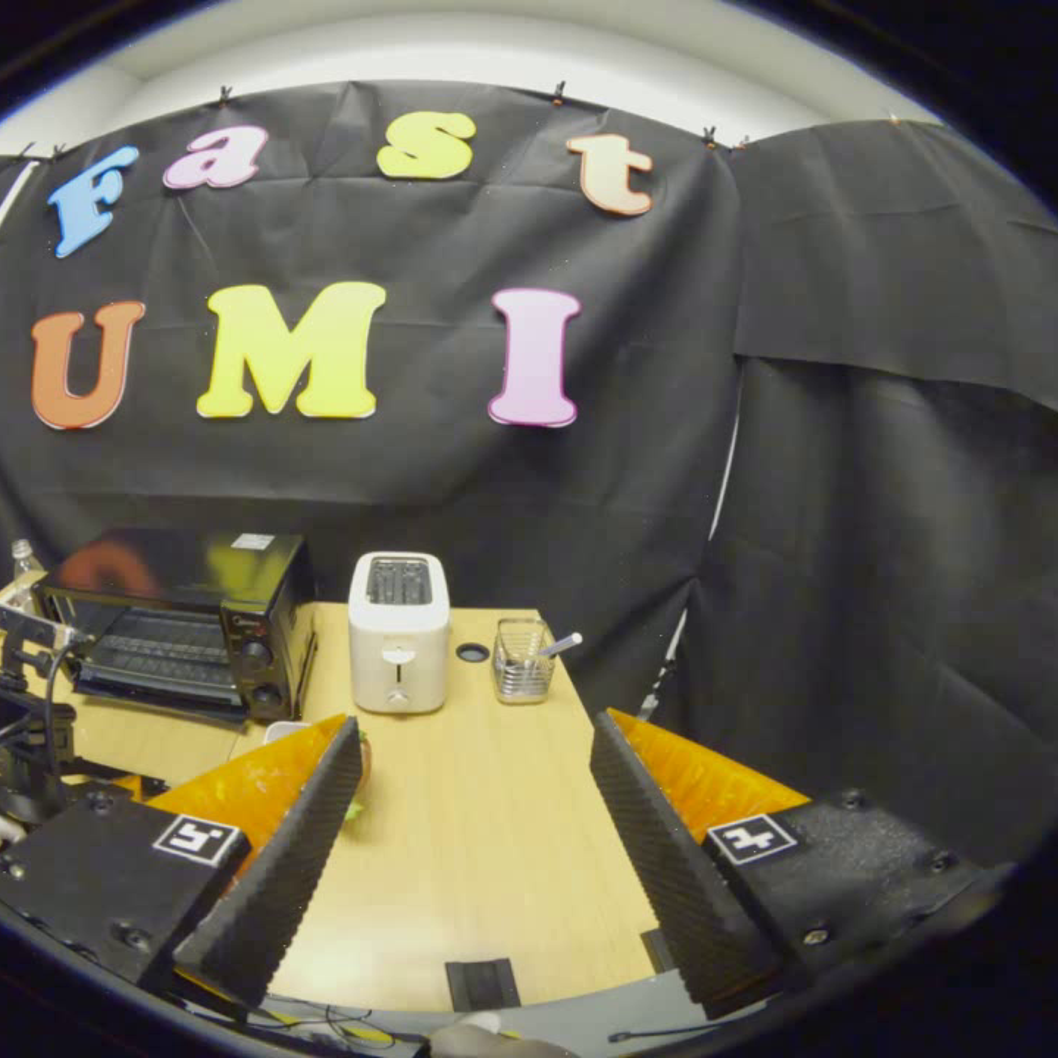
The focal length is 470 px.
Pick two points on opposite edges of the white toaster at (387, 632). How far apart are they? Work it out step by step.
Real span ≈ 11.2 cm
Edges: (348, 632), (448, 632)
Apparent span = 448 - 348 = 100 px
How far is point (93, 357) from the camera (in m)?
0.693
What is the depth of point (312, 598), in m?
0.675
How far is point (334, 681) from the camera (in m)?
0.604
